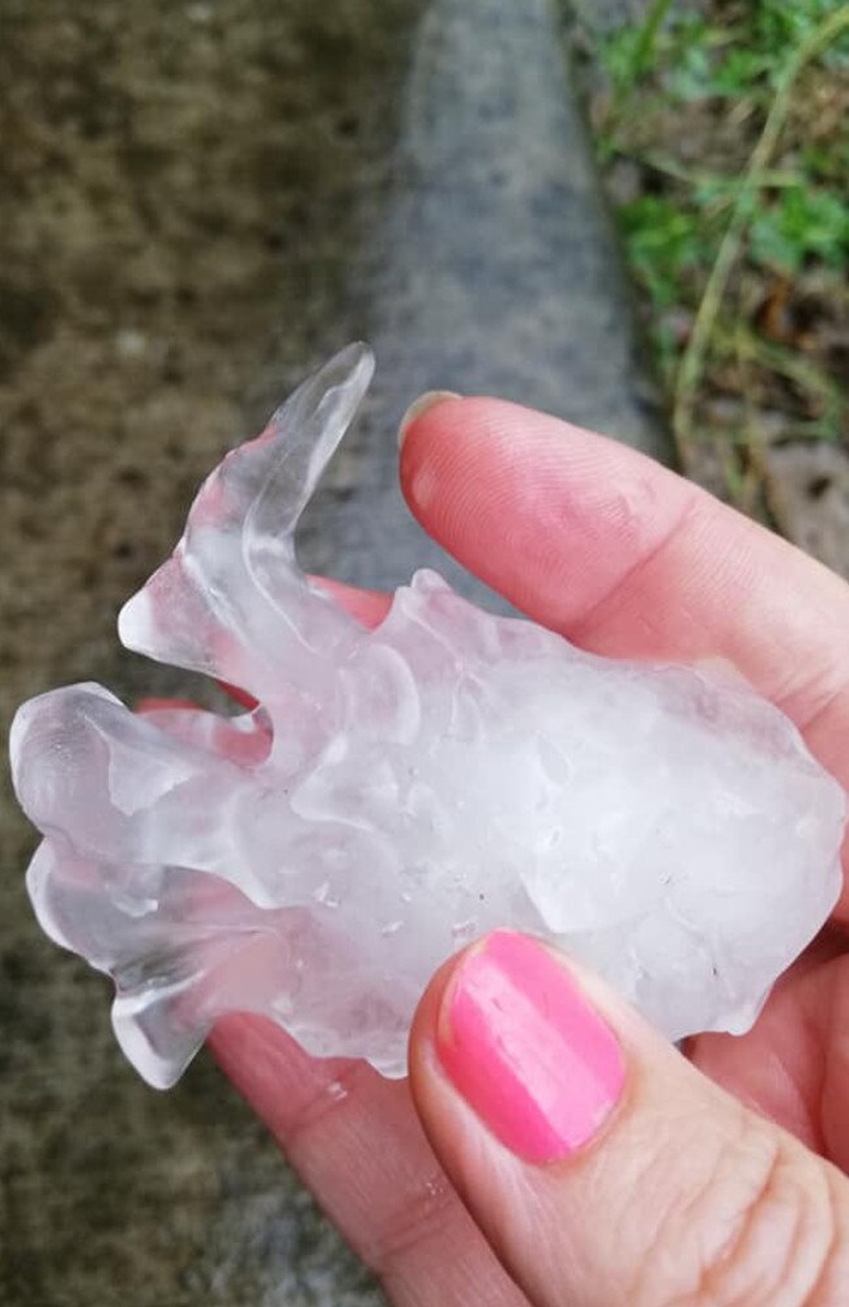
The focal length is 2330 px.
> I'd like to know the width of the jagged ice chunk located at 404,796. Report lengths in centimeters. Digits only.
5.5
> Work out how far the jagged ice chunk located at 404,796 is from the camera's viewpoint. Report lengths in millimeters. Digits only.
183
